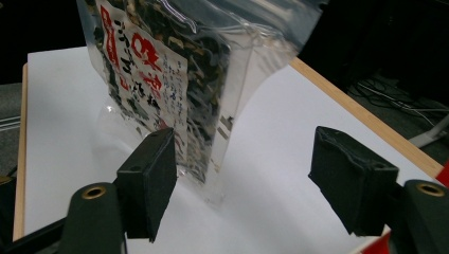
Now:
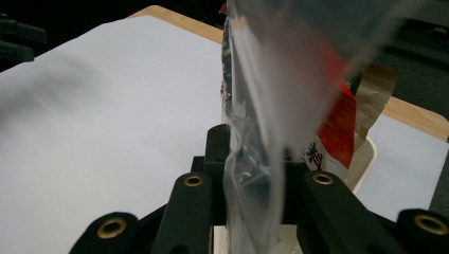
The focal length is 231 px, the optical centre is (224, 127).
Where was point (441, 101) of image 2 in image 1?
out of view
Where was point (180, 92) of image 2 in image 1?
[281, 136]
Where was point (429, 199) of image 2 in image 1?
out of view
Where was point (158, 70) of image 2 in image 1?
[259, 101]
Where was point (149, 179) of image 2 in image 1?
[229, 236]
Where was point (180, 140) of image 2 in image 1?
[274, 198]
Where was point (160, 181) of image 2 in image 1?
[241, 245]
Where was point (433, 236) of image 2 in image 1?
on the gripper
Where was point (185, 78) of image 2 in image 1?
[289, 122]
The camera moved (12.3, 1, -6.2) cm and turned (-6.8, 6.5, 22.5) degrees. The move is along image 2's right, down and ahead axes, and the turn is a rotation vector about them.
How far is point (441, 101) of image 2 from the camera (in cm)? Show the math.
Same point in image 1: out of view, so can't triangulate
Estimated depth ~ 126.3 cm
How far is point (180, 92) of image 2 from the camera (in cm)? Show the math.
Same point in image 1: (281, 136)
Lens distortion: small
With the camera's turn undone = (281, 136) rotated by (6.8, -6.5, -22.5) degrees = (249, 92)
Disparity in x = 249 - 180 = 69 px
Pixels from centre = 249 - 224 = 25 px
Depth = (focal length * move right - pixels from centre * move ahead) / disparity = (231 * 12.3 - 25 * (-6.2)) / 69 = (2841.3 - (-155)) / 69 = 2996.3 / 69 = 43.4 cm
